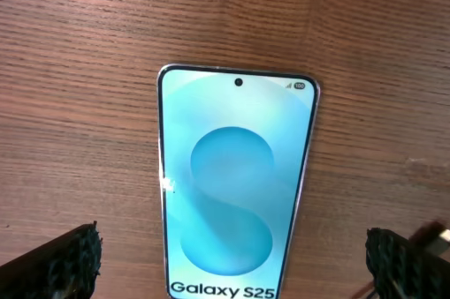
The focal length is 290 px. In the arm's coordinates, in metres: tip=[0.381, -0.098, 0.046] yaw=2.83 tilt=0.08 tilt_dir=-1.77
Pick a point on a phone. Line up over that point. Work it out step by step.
Phone: at (237, 113)
Spot straight below the gripper: (238, 171)
Gap right in the image ≈ 0.000 m
Gap up in the image ≈ 0.030 m
Image right, in the arm's axes = (cos(yaw), sin(yaw)) = (cos(2.83), sin(2.83)) = (-0.952, 0.307)
Image up, in the arm's axes = (-sin(yaw), cos(yaw)) = (-0.307, -0.952)
Move = gap right × image right + gap up × image up = 0.000 × (-0.952, 0.307) + 0.030 × (-0.307, -0.952) = (-0.009, -0.029) m
Goal = tip + move = (0.381, -0.098) + (-0.009, -0.029) = (0.372, -0.127) m
Length of the move = √((-0.009)² + (-0.029)²) = 0.030 m
Already lined up (within 0.02 m)? 0.030 ≥ 0.02, so no
